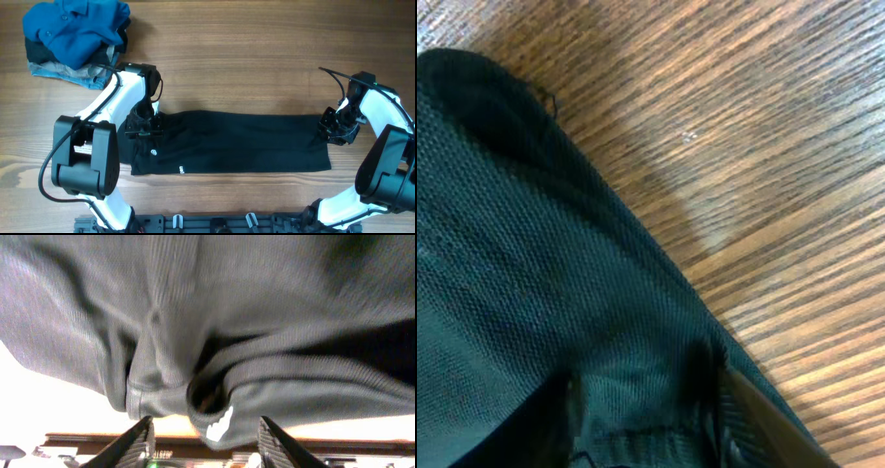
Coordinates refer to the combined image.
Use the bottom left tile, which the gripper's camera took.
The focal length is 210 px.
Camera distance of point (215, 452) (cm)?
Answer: Somewhere near 26.6 centimeters.
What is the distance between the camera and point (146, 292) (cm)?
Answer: Its depth is about 10.3 centimeters.
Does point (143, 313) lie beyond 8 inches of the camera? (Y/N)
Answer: N.
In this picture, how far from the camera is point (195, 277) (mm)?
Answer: I'd say 96 millimeters.
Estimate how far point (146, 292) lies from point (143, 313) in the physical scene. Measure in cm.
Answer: It comes to 1.5 centimeters.
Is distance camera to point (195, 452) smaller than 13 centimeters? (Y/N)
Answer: N.
